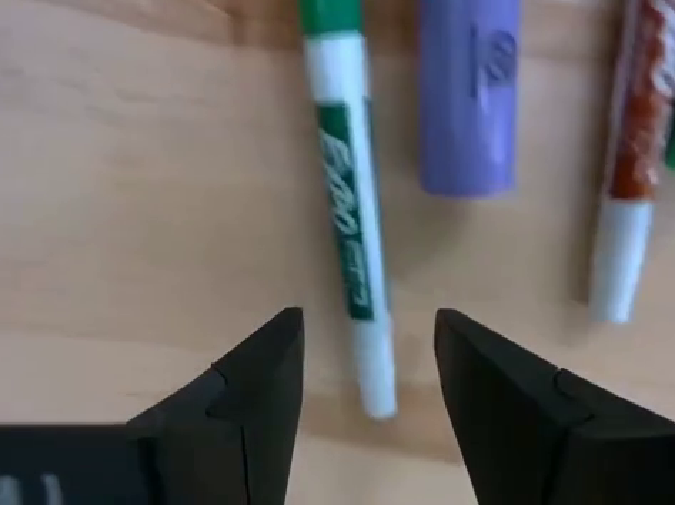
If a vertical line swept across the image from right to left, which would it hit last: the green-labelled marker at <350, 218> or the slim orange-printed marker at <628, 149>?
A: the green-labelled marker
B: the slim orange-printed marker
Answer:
A
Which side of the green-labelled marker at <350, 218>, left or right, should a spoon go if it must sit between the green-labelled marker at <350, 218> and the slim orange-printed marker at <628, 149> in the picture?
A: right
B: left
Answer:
A
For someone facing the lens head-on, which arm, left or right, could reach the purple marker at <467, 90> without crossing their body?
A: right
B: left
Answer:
B
